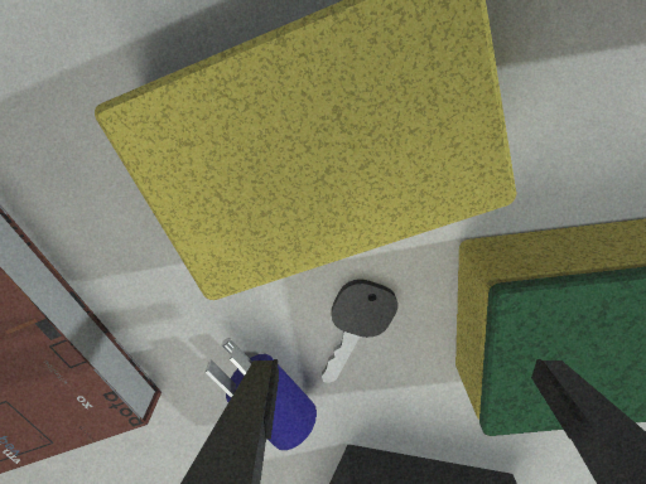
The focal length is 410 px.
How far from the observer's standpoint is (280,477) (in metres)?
0.233

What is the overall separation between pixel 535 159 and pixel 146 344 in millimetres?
182

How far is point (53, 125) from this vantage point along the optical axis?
5.60 inches

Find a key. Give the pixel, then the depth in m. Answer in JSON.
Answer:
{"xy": [358, 319], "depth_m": 0.177}

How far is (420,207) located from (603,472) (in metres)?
0.075

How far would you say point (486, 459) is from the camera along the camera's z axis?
228mm

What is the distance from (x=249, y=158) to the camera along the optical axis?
0.113 meters

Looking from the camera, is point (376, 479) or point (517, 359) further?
point (376, 479)

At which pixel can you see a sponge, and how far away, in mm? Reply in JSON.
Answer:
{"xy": [319, 140], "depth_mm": 111}

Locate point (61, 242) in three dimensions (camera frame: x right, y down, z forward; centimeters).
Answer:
(-10.5, 0.0, 16.3)

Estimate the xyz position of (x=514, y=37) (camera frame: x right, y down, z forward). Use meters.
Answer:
(0.062, -0.066, 0.131)

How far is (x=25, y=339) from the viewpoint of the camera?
0.160 m

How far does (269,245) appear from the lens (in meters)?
0.126

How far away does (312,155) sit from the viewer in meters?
0.113

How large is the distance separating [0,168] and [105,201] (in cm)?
3.7

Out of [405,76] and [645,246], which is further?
[645,246]

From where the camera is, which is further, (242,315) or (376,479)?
(376,479)

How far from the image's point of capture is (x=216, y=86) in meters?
0.105

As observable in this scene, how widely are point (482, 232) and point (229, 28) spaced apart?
119 mm

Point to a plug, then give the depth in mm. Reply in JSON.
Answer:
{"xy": [289, 398], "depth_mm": 178}
